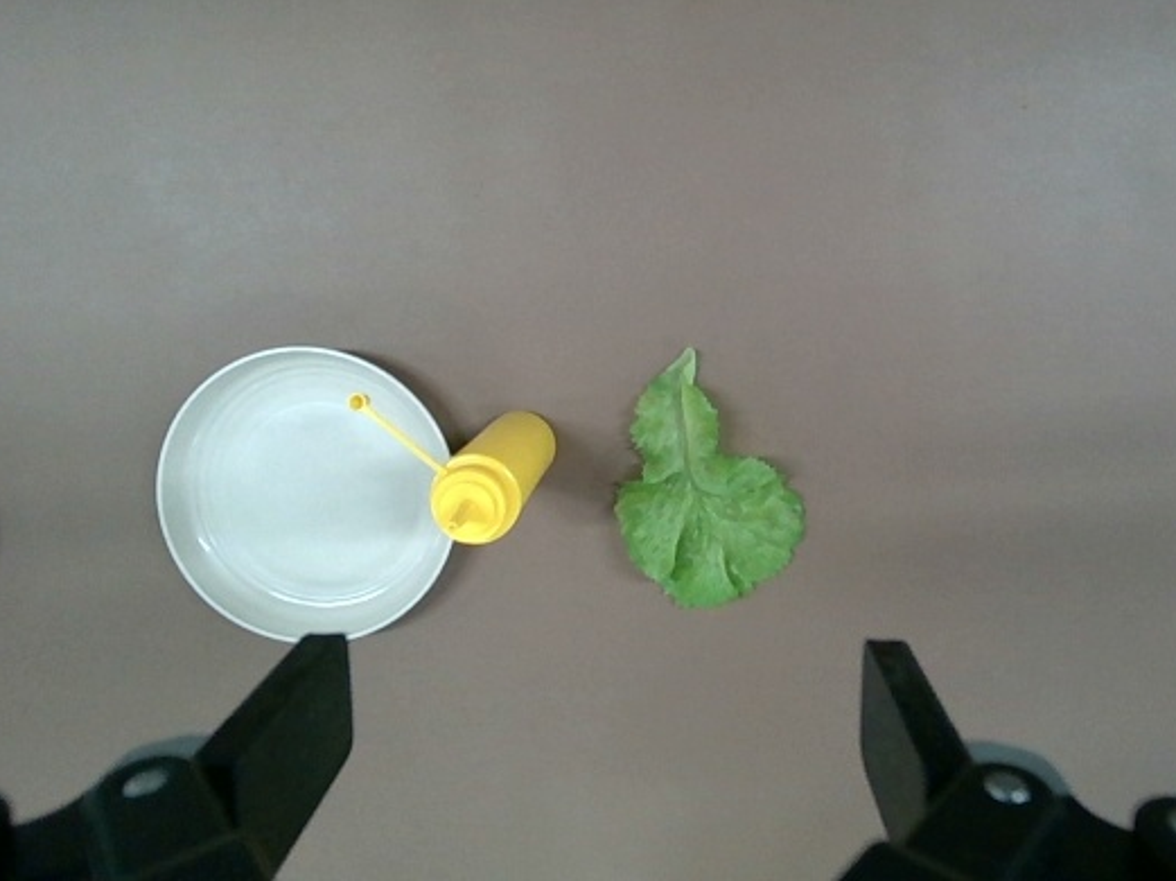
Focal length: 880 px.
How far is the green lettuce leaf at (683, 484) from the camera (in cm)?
59.5
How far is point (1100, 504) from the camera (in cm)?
58.7
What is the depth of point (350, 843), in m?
0.615
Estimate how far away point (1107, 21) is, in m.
0.559
